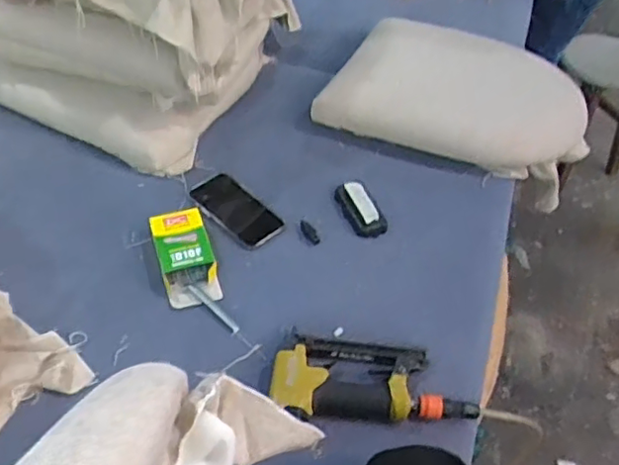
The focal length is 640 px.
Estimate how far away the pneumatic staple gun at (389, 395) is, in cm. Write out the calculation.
Edge pixels: (269, 385), (480, 409)
Physical size across the line of sight ≈ 27.0 cm
Size in the image = √((480 - 269)² + (409 - 385)²) = 212 px
Distance = focal length × physical size / size in the image = 640 × 27.0 / 212 = 81.5 cm
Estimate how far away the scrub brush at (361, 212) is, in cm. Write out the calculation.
Edge pixels: (344, 183), (377, 237)
Physical size across the line of sight ≈ 10.3 cm
Size in the image = √((377 - 344)² + (237 - 183)²) = 63 px
Distance = focal length × physical size / size in the image = 640 × 10.3 / 63 = 104.6 cm
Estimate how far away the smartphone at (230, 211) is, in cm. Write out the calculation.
Edge pixels: (202, 182), (270, 239)
Physical size across the line of sight ≈ 14.3 cm
Size in the image = √((270 - 202)² + (239 - 182)²) = 89 px
Distance = focal length × physical size / size in the image = 640 × 14.3 / 89 = 102.8 cm
